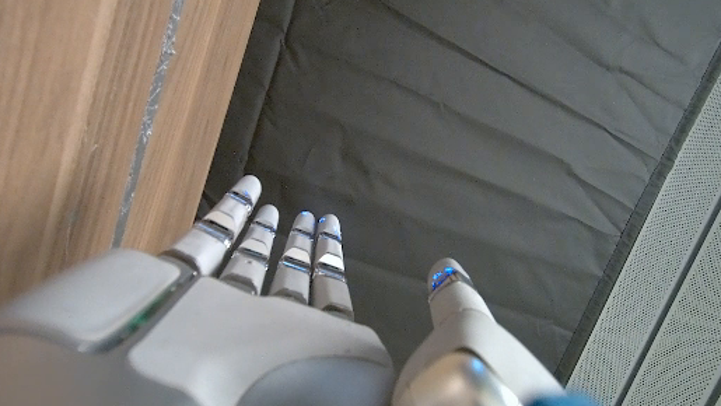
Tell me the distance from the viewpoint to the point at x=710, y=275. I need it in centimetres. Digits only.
113.8
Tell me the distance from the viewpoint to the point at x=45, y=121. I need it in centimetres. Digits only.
14.4
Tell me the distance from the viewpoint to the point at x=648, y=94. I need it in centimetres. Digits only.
65.5
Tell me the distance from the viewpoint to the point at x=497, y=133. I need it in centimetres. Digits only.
59.8
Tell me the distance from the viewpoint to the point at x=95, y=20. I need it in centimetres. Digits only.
15.9
